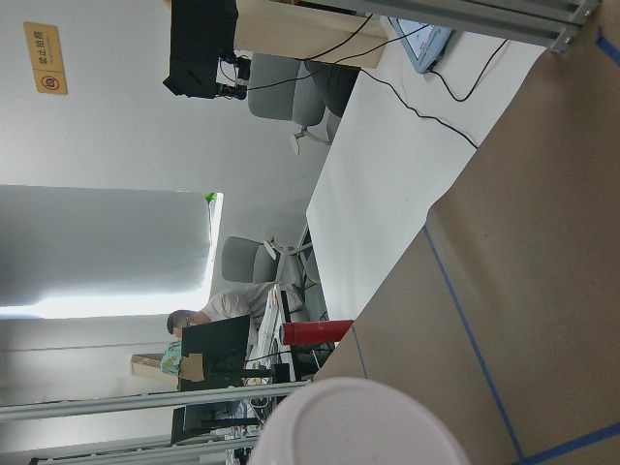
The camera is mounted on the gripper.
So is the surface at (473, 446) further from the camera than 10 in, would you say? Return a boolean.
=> true
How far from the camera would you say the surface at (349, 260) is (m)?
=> 1.396 m
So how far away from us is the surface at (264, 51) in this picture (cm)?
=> 114.4 cm
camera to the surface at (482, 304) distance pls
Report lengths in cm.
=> 66.3 cm
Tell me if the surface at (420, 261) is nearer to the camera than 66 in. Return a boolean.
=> true
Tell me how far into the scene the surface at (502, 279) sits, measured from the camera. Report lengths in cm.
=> 62.6 cm
